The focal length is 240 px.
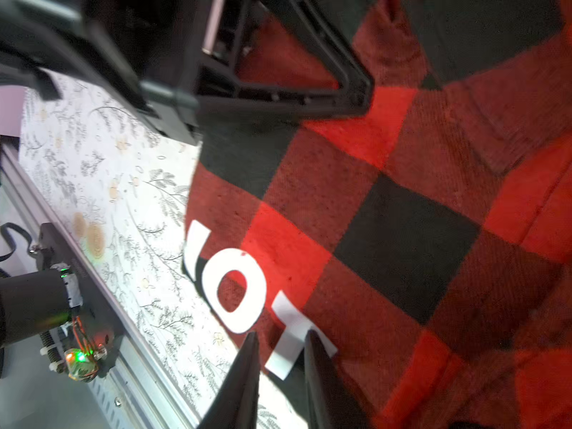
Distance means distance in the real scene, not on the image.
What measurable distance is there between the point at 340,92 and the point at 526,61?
0.051 m

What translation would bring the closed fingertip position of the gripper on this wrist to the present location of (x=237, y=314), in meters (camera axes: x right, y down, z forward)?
(-0.021, -0.005, 0.018)

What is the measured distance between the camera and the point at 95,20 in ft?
0.175

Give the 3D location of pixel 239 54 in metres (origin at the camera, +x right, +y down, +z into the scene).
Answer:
(-0.015, -0.049, 0.077)

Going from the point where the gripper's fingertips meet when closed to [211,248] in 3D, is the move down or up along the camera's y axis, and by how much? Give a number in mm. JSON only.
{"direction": "up", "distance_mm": 34}

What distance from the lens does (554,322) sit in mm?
63

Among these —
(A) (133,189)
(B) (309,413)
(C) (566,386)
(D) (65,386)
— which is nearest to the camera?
(C) (566,386)

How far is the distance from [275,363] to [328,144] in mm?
92

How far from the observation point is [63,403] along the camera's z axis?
0.338 metres

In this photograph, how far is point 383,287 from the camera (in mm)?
87

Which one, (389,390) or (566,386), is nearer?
(566,386)

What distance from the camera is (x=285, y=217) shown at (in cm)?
9.9

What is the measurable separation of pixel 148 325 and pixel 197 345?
68 mm

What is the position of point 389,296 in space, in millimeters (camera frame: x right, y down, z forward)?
(36, 27, 86)

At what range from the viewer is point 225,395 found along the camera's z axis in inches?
2.53

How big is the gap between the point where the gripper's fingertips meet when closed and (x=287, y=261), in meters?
0.031

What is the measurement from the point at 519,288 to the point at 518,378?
2.3 centimetres

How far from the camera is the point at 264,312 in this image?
0.107 m

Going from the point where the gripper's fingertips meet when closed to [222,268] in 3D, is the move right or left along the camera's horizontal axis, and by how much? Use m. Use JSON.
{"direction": "left", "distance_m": 0.027}

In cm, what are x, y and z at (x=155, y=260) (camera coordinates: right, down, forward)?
(-11.8, 3.9, 21.7)

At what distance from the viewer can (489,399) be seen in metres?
0.071

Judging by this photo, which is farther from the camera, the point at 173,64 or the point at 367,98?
the point at 367,98

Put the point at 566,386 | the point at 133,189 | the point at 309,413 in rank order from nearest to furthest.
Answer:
the point at 566,386
the point at 309,413
the point at 133,189

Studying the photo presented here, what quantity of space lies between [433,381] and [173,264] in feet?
0.624

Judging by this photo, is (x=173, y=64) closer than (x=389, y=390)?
Yes

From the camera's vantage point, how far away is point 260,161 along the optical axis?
9.9cm

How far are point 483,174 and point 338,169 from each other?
0.045 metres
